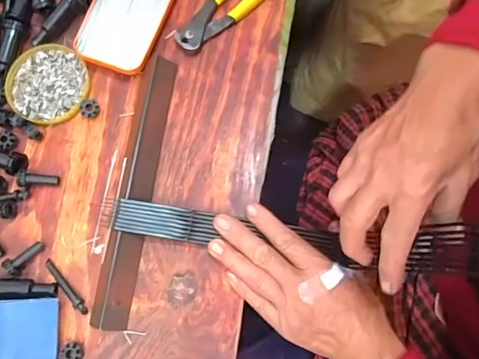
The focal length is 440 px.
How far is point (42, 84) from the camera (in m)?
0.449
